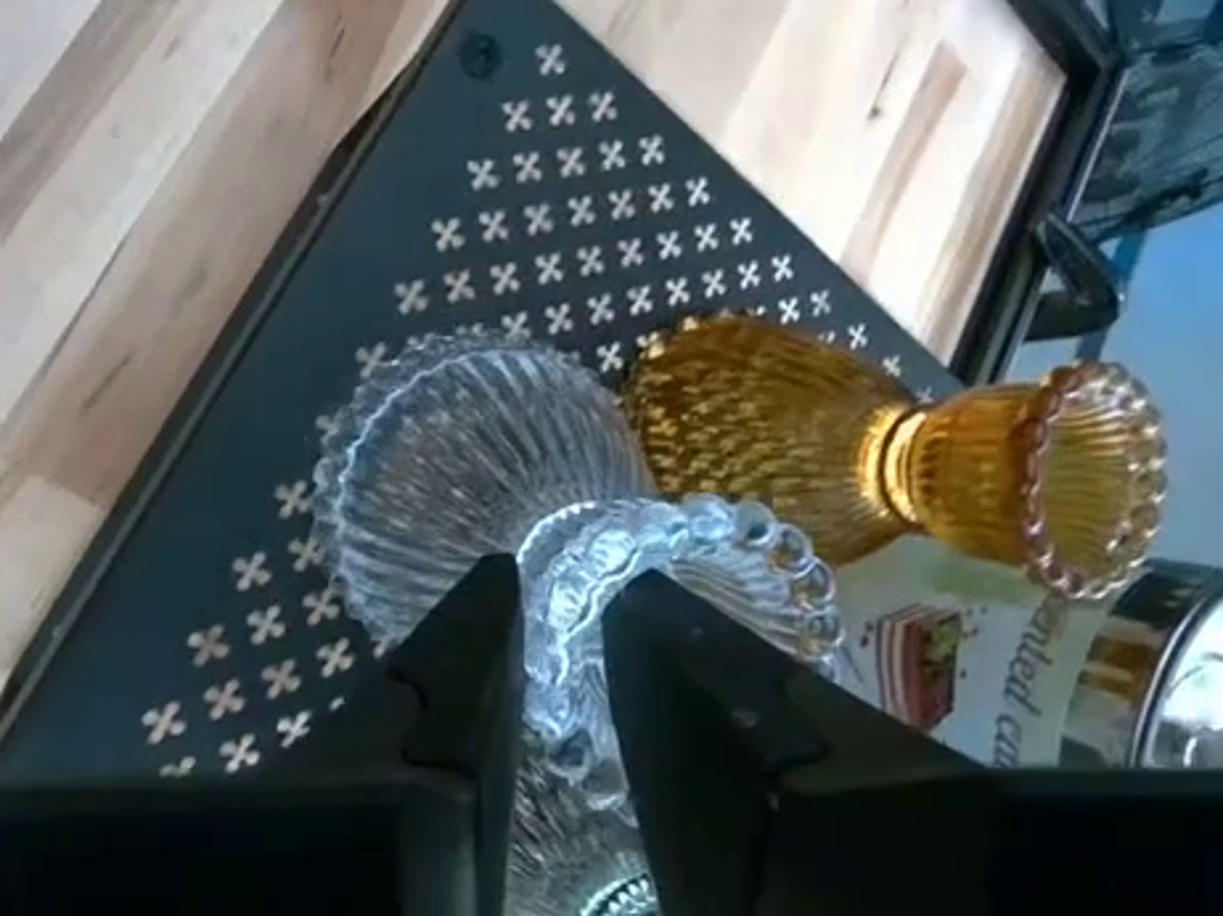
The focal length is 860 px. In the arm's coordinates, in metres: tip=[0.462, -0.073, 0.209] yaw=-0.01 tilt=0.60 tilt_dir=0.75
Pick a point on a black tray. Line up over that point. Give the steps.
Black tray: pixel (252, 583)
Spot straight below the gripper: (254, 515)
Error right in the picture ≈ -0.026 m
Error up in the picture ≈ -0.007 m
Picture right, in the arm's axes = (cos(yaw), sin(yaw)) = (cos(-0.01), sin(-0.01)) = (1.000, -0.010)
Picture up, in the arm's axes = (-sin(yaw), cos(yaw)) = (0.010, 1.000)
Move = error right × picture right + error up × picture up = -0.026 × (1.000, -0.010) + (-0.007) × (0.010, 1.000) = (-0.026, -0.007) m
Target = tip + move = (0.462, -0.073) + (-0.026, -0.007) = (0.436, -0.080) m
Length of the move = √((-0.026)² + (-0.007)²) = 0.027 m
Lined up already (within 0.02 m)? 0.027 ≥ 0.02, so no
